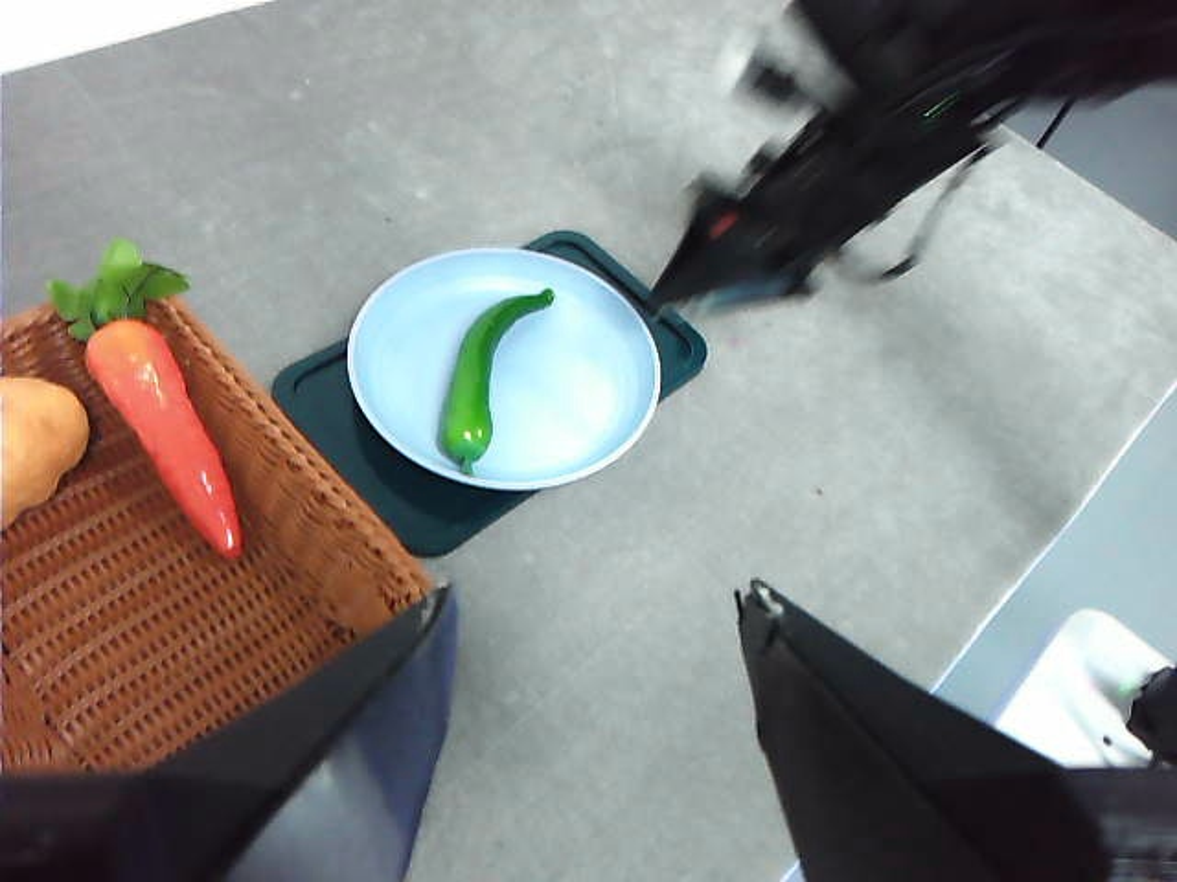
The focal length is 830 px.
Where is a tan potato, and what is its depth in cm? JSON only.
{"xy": [43, 414], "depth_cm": 41.9}
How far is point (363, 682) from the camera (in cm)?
9.6
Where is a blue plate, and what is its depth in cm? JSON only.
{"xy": [574, 377], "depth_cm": 57.1}
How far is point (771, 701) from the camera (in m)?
0.117
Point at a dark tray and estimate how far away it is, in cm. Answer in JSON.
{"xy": [434, 513], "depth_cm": 49.4}
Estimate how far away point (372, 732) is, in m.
0.096
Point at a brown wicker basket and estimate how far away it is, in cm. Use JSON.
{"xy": [144, 638], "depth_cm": 41.4}
